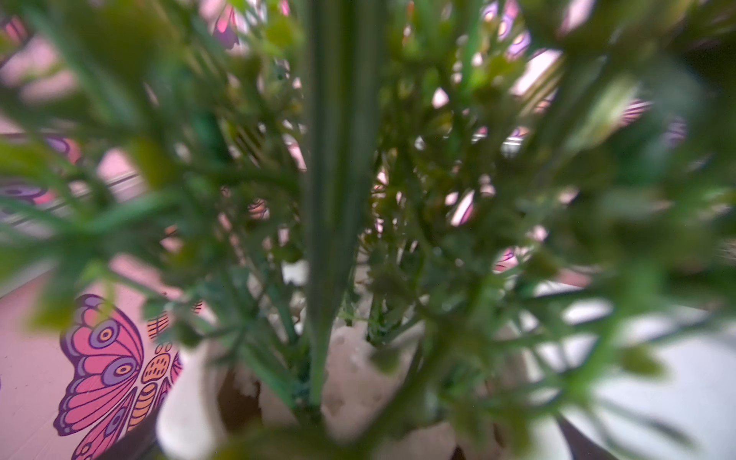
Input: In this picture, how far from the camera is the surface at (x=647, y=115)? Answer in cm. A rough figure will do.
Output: 4 centimeters
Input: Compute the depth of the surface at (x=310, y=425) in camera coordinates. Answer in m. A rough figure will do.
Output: 0.06 meters
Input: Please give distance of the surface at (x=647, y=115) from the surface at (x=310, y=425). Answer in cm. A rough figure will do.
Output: 8 centimeters
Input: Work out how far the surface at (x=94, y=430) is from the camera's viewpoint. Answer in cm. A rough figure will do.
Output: 25 centimeters
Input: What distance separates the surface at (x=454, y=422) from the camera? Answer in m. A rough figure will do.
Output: 0.06 meters
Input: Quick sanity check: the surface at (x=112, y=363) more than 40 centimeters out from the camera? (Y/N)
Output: N
